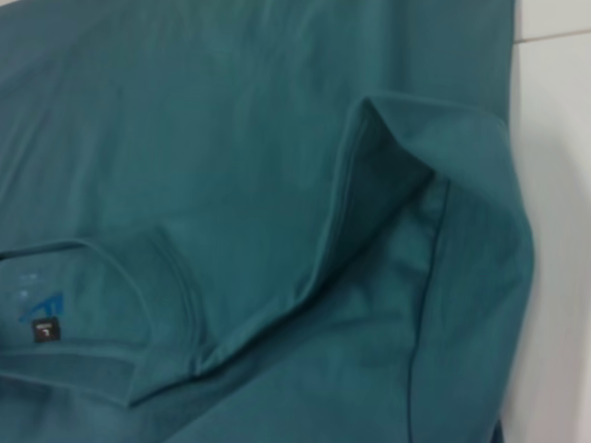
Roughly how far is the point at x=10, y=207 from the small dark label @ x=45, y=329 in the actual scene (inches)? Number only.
4.5
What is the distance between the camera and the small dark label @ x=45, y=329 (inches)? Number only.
13.2
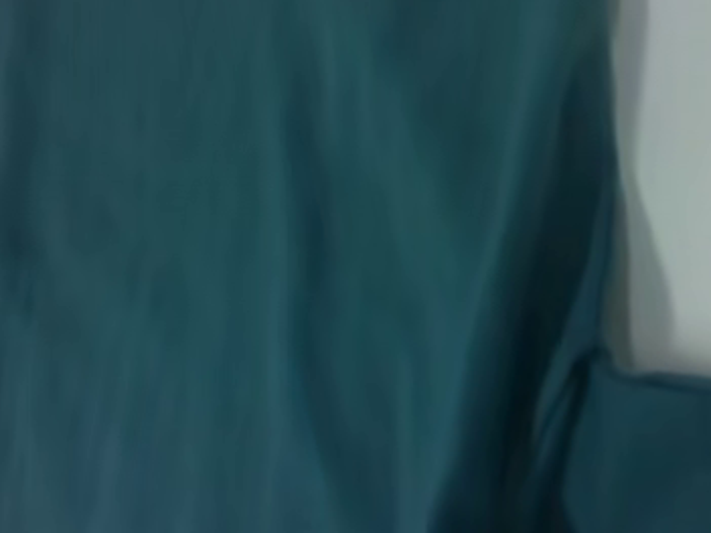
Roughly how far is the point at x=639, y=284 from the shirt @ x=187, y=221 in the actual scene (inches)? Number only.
6.5
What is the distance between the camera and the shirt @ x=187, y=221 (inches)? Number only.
15.3
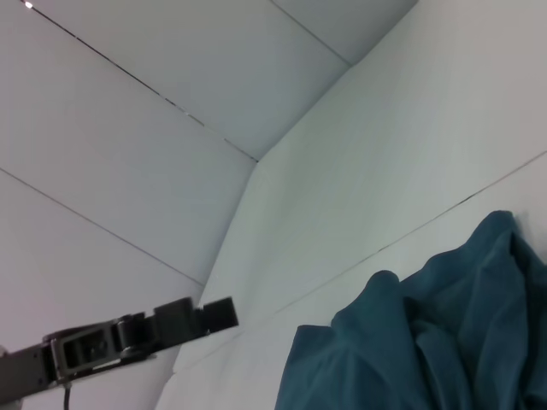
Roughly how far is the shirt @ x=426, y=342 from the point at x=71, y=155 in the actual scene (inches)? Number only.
37.6
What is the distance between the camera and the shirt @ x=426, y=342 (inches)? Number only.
14.2
